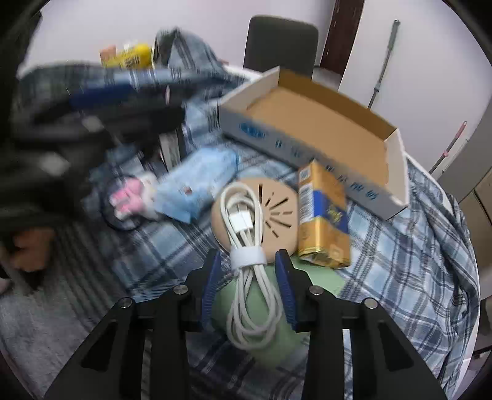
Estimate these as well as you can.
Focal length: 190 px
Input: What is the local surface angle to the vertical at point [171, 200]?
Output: About 40 deg
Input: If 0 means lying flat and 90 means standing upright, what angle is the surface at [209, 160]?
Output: About 4 deg
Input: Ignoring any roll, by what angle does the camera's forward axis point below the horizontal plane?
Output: About 56 deg
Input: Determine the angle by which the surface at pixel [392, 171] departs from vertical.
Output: About 7 deg
